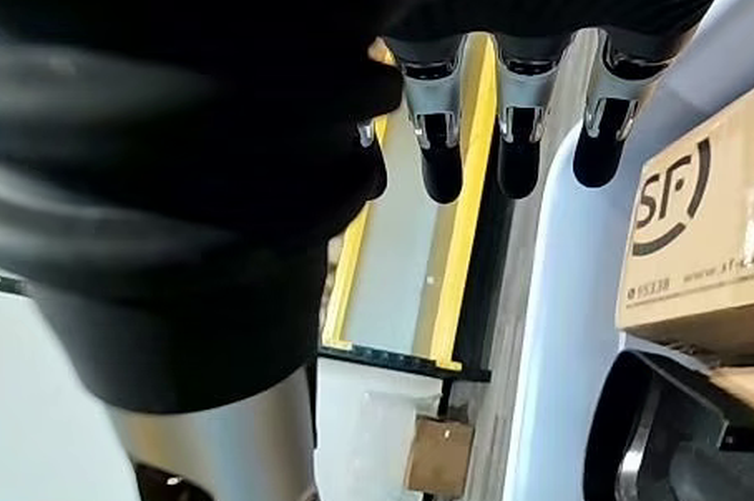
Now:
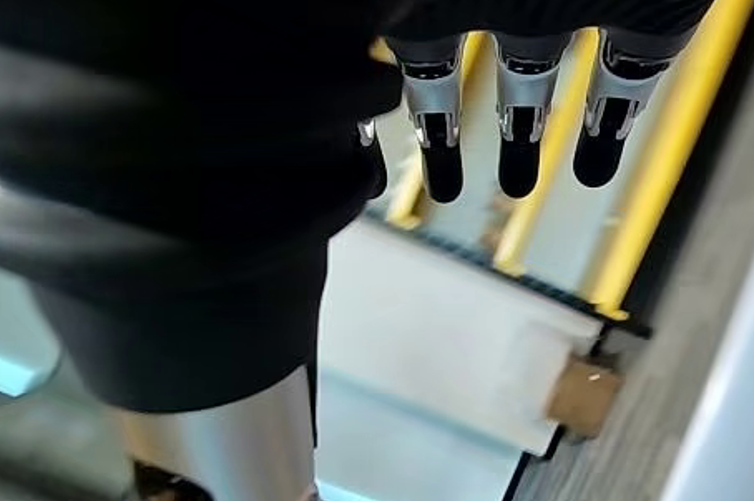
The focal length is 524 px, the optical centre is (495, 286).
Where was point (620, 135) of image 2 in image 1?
on the gripper
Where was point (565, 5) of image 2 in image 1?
on the gripper
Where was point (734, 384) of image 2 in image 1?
[542, 370]
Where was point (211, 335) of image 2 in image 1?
on the gripper
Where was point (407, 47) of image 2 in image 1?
on the gripper
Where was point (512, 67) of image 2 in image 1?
on the gripper
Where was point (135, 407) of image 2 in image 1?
on the gripper
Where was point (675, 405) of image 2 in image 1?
hidden
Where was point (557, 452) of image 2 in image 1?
out of view
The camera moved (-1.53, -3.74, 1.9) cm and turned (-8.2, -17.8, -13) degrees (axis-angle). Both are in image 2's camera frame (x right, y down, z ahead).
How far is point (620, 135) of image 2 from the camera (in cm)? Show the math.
Match in image 1: it moves with the camera, so can't triangulate
Depth by eye ~ 15.0 cm
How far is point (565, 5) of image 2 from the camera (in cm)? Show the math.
Match in image 1: it moves with the camera, so can't triangulate
Depth by eye ~ 7.8 cm
